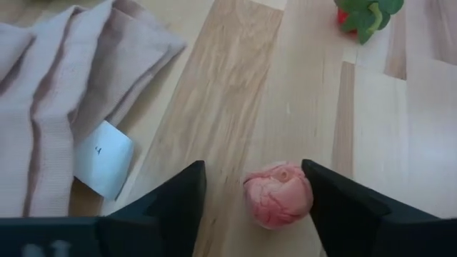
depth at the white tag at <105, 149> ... 0.098 meters.
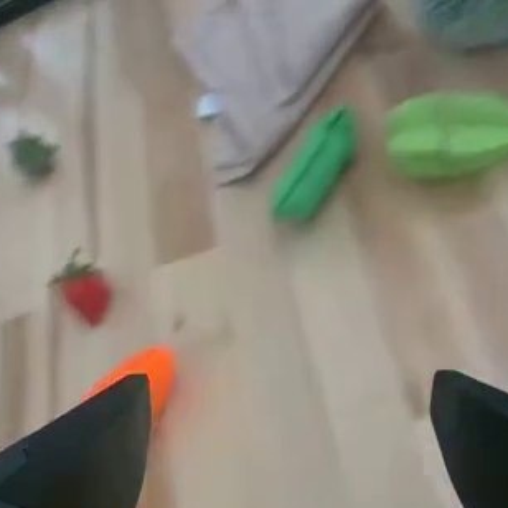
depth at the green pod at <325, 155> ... 0.333 meters.
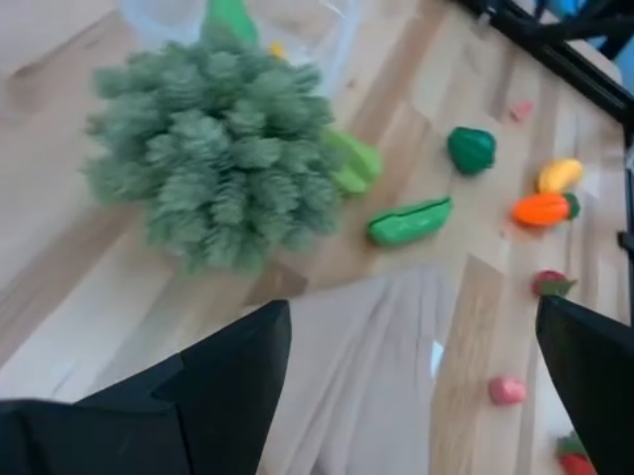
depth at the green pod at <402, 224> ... 0.377 meters.
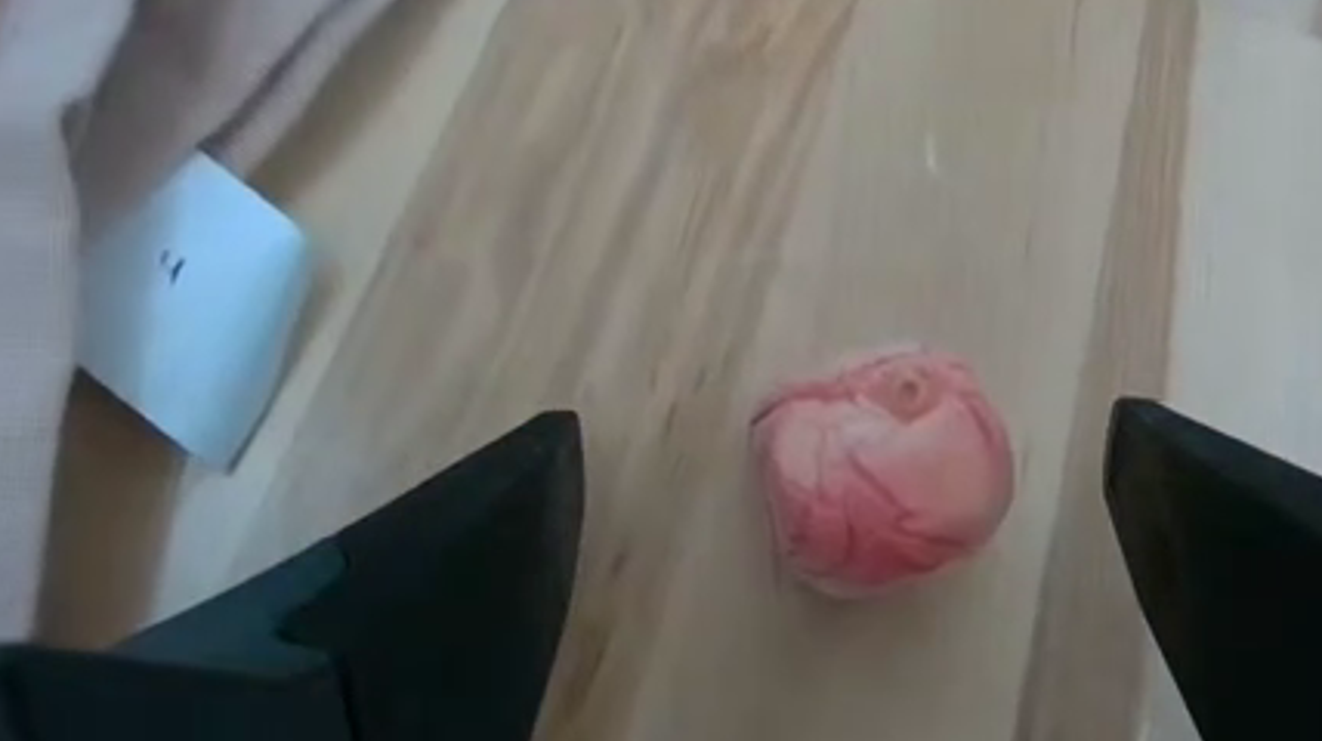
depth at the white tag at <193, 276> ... 0.107 meters.
